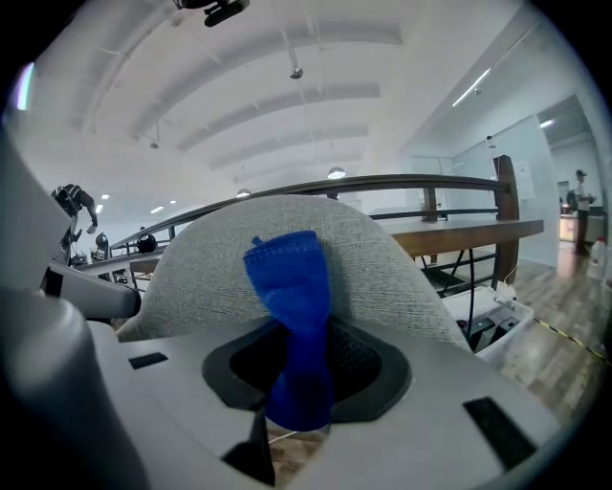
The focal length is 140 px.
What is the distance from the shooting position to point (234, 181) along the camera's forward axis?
5.592 metres

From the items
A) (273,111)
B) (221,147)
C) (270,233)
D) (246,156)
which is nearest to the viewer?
(270,233)

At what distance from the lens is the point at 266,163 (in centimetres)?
484.6

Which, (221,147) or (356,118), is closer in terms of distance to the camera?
(356,118)

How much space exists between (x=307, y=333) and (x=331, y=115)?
4.590 m

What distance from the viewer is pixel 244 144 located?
12.583ft

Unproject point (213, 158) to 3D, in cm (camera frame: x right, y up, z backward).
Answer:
(-314.2, 297.0, -408.5)

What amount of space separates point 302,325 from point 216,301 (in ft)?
0.318

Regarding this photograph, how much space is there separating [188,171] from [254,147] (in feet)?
7.657

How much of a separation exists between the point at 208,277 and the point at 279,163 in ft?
18.836

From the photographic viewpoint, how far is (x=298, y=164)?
5033 mm

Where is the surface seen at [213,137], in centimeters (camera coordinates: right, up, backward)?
(-253.6, 298.2, -309.4)

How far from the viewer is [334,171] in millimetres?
3766

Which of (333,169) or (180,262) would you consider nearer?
(180,262)

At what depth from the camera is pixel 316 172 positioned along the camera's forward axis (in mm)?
5495

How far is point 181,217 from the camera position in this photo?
38.11 inches

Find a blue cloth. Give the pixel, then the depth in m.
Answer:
[293,315], 0.088 m

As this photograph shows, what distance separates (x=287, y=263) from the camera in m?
0.093
